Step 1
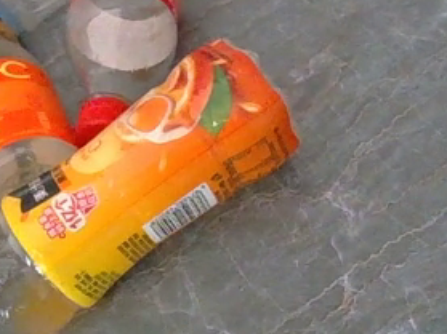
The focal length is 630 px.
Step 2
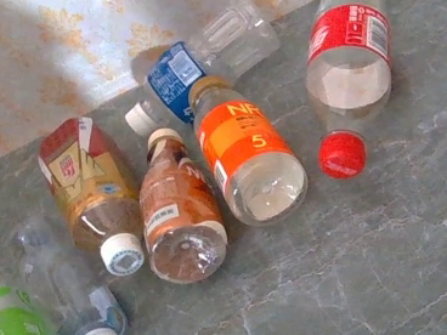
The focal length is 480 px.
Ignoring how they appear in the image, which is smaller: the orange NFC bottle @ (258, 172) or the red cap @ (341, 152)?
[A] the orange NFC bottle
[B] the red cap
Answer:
[B]
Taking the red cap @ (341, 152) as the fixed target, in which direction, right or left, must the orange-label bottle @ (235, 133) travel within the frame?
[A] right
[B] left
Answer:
[A]
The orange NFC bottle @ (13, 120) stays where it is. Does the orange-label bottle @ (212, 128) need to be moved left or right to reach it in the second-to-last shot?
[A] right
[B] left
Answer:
[B]
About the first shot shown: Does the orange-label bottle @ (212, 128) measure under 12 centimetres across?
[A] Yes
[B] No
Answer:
[A]
